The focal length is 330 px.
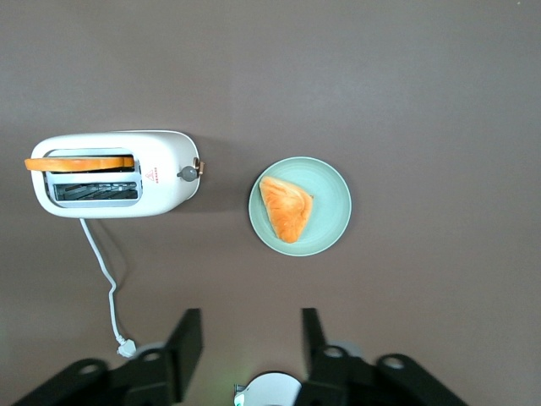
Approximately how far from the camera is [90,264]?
68.7cm

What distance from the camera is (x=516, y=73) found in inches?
23.53

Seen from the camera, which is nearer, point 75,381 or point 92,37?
point 75,381

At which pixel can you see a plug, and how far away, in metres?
(127, 347), 0.717 metres

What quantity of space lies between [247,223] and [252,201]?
54 millimetres

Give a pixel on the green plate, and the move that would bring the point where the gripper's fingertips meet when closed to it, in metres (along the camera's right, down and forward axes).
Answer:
[325,233], offset (0.114, 0.005, 0.501)

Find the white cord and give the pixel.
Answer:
[104,271]

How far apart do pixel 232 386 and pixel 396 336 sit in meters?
0.39

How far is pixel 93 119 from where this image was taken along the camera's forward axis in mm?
626

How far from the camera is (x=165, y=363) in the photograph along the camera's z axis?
0.10 metres

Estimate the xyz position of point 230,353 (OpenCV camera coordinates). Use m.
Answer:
(-0.098, 0.335, 0.728)

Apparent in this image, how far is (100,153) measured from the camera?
0.48m

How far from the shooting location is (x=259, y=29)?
58.8cm

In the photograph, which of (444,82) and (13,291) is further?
(13,291)

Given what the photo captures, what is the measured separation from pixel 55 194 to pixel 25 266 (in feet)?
1.01

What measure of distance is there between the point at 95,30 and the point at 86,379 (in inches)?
26.74

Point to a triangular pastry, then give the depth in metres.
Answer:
(285, 207), 0.607 metres

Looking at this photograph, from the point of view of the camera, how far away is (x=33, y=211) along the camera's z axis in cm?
66.5

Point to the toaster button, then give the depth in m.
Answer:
(187, 174), 0.505 m

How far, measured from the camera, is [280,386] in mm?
729

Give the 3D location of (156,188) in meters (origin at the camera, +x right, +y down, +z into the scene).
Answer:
(-0.176, -0.024, 0.489)

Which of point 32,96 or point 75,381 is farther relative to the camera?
point 32,96
